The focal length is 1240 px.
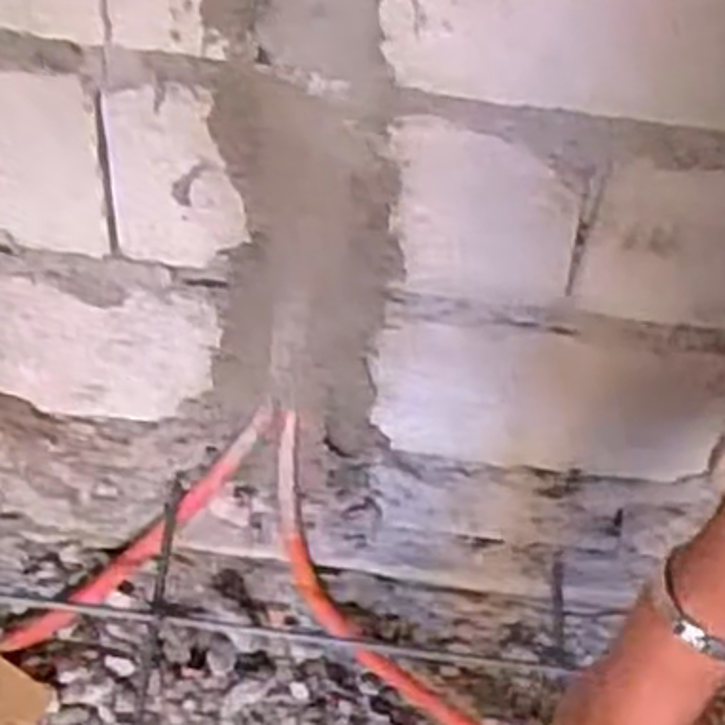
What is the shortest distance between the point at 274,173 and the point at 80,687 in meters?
0.55

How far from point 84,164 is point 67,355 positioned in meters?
0.25

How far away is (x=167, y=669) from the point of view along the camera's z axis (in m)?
1.24

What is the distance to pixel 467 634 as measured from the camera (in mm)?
1293

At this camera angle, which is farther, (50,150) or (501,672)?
(501,672)

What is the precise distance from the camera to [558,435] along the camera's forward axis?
126.0cm

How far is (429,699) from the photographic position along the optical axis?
122.1 cm

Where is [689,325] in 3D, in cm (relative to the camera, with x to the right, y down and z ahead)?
(30.2, -3.3, 113.6)

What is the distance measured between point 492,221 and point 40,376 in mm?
509

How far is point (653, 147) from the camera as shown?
38.71 inches

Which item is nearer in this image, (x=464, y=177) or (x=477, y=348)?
(x=464, y=177)

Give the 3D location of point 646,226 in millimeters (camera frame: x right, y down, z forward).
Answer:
(240, -114, 1050)

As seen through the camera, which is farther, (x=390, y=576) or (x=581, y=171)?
(x=390, y=576)

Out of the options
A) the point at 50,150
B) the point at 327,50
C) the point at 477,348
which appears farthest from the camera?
the point at 477,348

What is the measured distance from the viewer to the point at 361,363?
1.22m

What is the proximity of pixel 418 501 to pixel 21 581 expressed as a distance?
42.5cm

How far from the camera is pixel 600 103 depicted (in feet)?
3.16

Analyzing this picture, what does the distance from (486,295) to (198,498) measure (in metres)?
0.39

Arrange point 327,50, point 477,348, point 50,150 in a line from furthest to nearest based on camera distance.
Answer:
point 477,348, point 50,150, point 327,50

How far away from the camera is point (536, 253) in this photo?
1087 millimetres

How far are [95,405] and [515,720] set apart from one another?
543mm

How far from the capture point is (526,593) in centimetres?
129.9

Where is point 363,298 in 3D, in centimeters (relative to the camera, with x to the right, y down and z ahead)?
(0.1, -5.8, 115.4)
